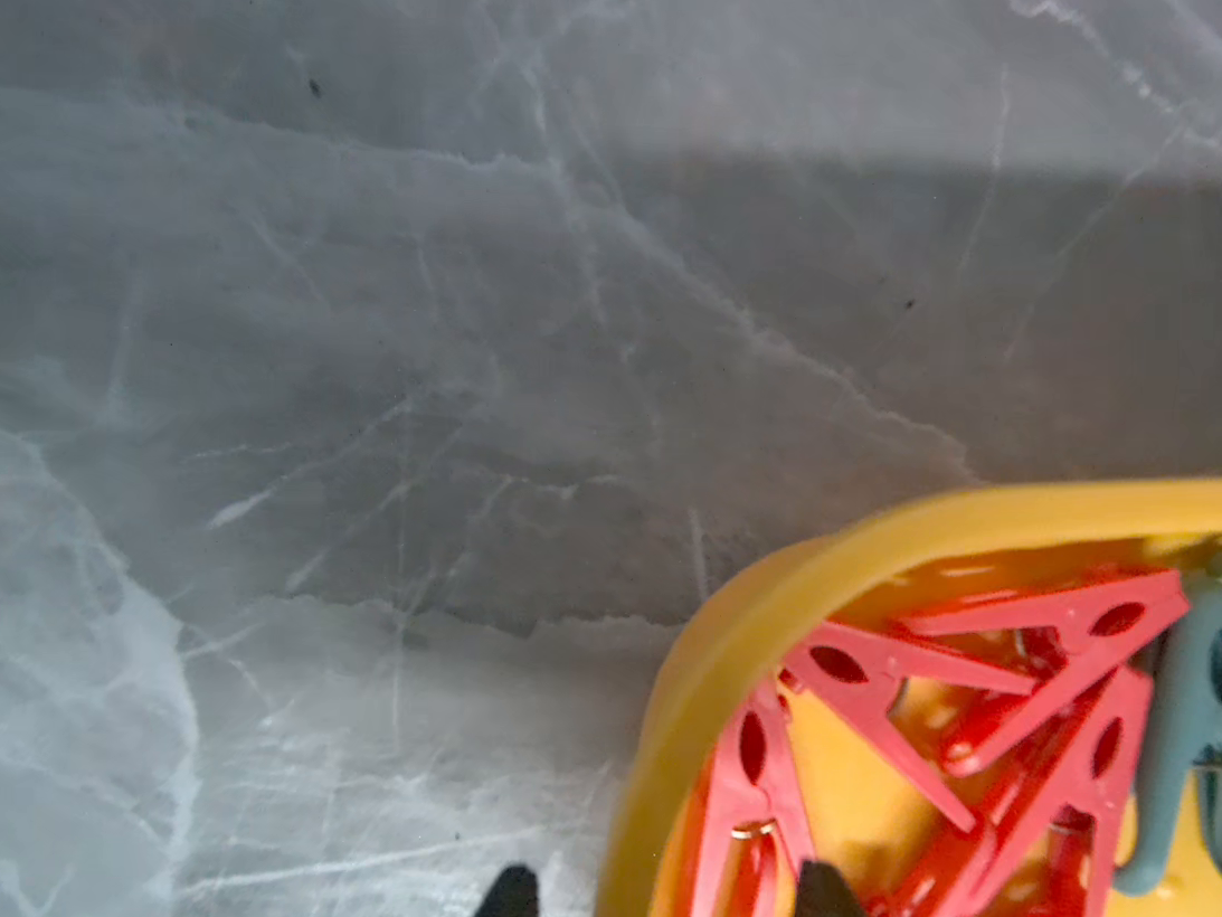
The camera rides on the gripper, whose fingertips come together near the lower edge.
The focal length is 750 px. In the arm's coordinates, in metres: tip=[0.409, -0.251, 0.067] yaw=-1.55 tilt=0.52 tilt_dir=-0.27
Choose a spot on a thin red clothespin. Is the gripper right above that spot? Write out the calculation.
Thin red clothespin: pixel (748, 793)
Where the gripper would land: (641, 765)
Error right in the picture ~ 0.017 m
Error up in the picture ~ -0.001 m
Picture right, in the arm's axes = (cos(yaw), sin(yaw)) = (cos(-1.55), sin(-1.55)) = (0.021, -1.000)
Picture up, in the arm's axes = (-sin(yaw), cos(yaw)) = (1.000, 0.021)
Move = error right * picture right + error up * picture up = 0.017 * (0.021, -1.000) + (-0.001) * (1.000, 0.021) = (-0.001, -0.017) m
New position = tip + move = (0.409, -0.251) + (-0.001, -0.017) = (0.408, -0.268) m
Length of the move = sqrt((-0.001)**2 + (-0.017)**2) = 0.017 m
Lined up (within 0.02 m)? 0.017 < 0.02, so yes
